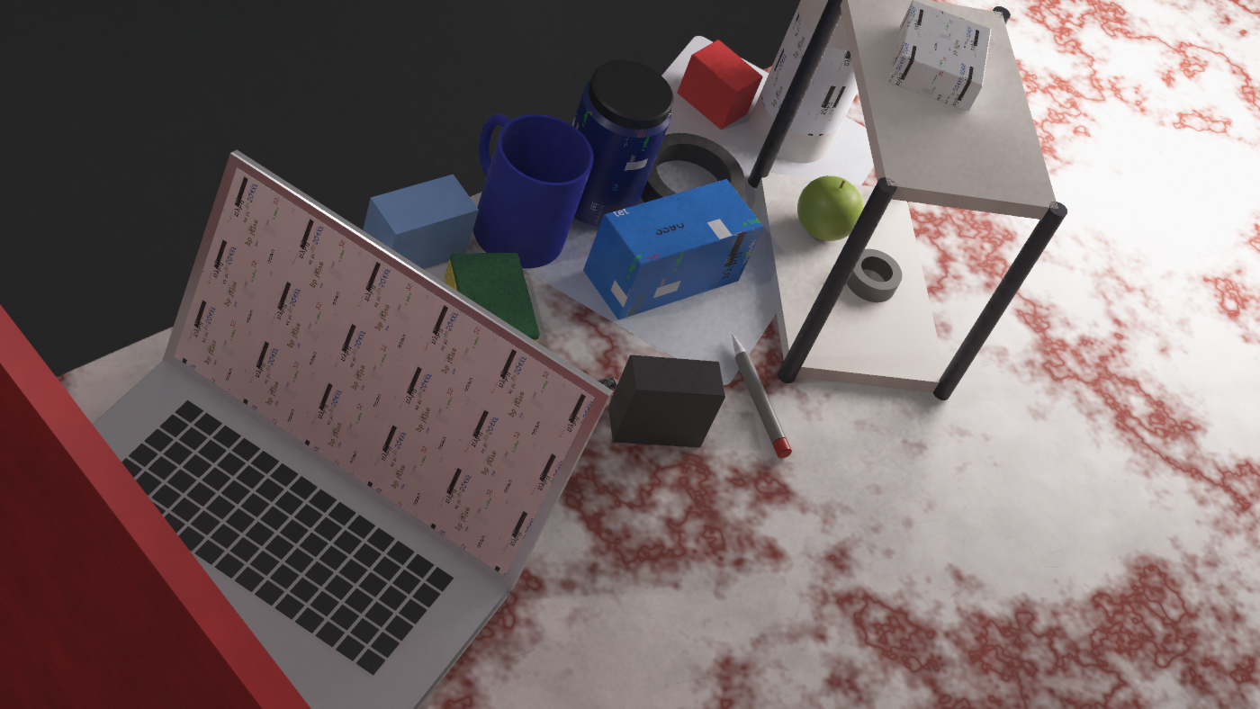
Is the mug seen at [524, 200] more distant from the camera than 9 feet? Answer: nope
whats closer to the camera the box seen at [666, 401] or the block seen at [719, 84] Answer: the box
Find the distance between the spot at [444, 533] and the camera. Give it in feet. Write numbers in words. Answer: five feet
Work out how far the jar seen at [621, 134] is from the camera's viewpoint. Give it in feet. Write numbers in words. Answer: six feet
